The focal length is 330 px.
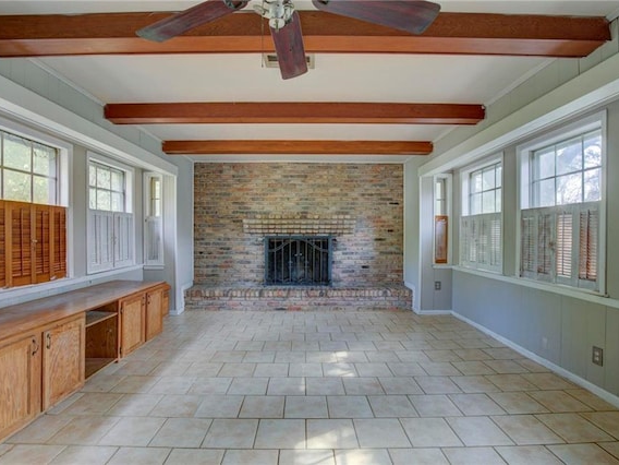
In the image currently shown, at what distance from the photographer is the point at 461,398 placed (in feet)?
9.18

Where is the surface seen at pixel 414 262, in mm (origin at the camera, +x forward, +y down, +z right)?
(5946, 541, 1898)

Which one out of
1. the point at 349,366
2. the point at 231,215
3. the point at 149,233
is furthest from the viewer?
the point at 231,215

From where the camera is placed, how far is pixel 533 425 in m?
2.43

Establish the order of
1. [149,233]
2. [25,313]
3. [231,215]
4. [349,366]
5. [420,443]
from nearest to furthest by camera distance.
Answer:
1. [420,443]
2. [25,313]
3. [349,366]
4. [149,233]
5. [231,215]

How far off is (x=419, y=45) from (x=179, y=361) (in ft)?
12.2

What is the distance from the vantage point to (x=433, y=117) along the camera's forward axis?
150 inches

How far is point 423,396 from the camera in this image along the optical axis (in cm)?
283

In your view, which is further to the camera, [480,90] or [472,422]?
[480,90]

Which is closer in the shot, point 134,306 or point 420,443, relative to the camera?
point 420,443

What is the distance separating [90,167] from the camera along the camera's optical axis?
4079mm

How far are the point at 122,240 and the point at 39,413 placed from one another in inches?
105

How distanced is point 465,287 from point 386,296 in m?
1.36

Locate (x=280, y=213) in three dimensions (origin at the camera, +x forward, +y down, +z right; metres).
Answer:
(6.49, -0.38, -0.58)

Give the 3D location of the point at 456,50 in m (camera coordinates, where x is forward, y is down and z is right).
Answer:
(2.41, -1.33, 1.07)

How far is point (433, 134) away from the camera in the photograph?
4.98 m

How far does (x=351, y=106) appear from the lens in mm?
3735

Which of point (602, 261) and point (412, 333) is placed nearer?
point (602, 261)

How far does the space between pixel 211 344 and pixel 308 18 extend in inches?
144

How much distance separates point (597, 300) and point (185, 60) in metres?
4.03

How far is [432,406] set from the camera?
105 inches

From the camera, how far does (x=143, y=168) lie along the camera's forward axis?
5.23 m

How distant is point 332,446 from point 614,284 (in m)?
2.52
